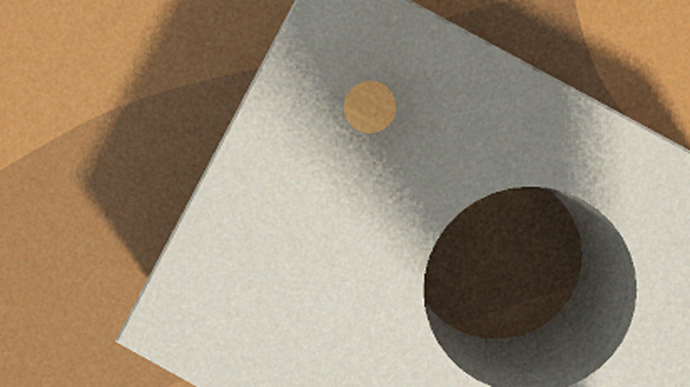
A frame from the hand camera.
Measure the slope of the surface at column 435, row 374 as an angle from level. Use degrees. about 0 degrees
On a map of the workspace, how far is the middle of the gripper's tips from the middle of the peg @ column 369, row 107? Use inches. about 2 inches
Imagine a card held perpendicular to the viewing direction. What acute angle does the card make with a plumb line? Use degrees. about 85 degrees
